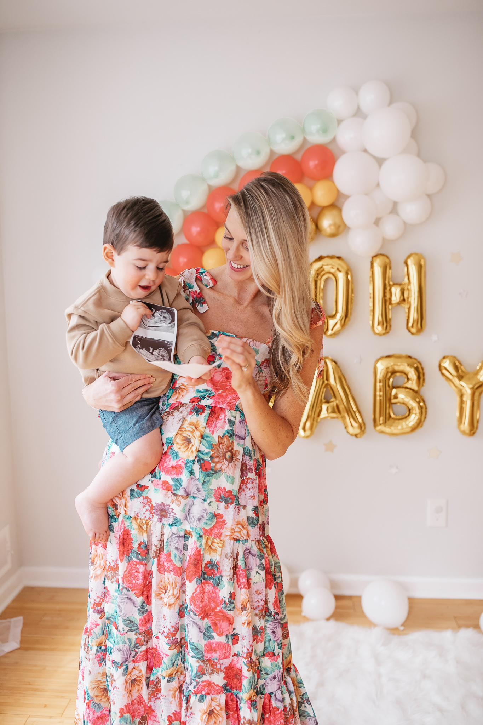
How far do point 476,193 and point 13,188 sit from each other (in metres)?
2.12

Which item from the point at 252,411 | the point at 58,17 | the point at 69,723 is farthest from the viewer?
the point at 58,17

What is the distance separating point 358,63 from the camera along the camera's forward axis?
2367mm

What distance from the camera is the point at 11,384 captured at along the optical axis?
2.68 meters

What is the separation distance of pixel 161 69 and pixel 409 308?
5.09 feet

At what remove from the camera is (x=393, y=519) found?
2.65 m

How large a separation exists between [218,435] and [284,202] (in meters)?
0.62

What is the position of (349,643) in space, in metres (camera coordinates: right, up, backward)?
(0.46, -1.18, -2.28)

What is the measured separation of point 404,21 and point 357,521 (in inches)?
89.8

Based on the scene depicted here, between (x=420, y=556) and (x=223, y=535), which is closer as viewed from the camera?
(x=223, y=535)

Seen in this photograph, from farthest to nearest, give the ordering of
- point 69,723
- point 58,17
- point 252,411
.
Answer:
point 58,17 → point 69,723 → point 252,411

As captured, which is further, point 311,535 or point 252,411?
point 311,535

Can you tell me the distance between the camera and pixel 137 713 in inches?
55.3

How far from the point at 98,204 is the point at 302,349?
152 cm

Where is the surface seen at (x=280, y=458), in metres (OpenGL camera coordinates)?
(0.19, -0.47, -2.62)

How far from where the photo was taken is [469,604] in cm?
259

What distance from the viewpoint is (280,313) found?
4.71 feet

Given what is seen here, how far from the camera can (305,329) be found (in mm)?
1447

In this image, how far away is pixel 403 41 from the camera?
234cm

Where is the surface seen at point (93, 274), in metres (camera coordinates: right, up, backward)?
(-0.70, 0.41, -2.56)

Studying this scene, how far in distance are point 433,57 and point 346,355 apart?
4.42 ft

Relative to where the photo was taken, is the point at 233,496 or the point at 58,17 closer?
the point at 233,496

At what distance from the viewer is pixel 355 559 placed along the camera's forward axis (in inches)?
106
